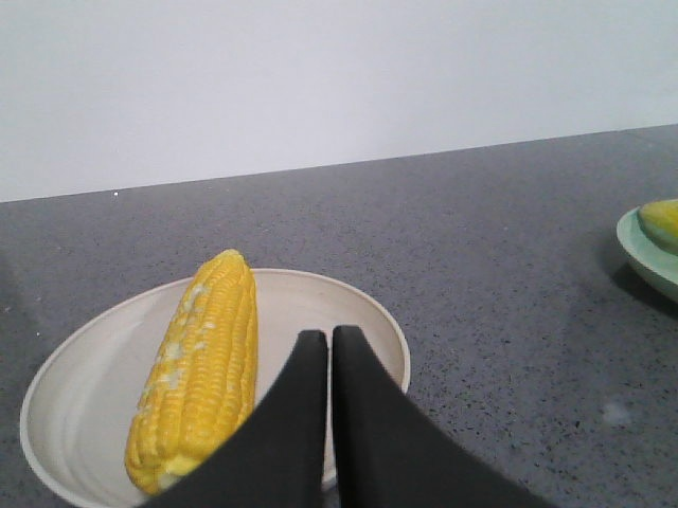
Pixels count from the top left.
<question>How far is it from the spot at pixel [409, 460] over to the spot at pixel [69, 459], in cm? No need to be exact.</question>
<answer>Around 23 centimeters, point to point.</answer>
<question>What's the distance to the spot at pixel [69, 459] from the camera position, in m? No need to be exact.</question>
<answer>It's about 0.25 meters away.</answer>
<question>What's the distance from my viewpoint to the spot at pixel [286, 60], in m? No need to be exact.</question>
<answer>The spot at pixel [286, 60] sits about 0.63 meters away.</answer>
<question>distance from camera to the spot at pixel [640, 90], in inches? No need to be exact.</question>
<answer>I'd say 29 inches.</answer>
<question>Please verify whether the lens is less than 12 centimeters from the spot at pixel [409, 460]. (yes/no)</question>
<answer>yes</answer>
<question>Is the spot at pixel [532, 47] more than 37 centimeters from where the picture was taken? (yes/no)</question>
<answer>yes</answer>
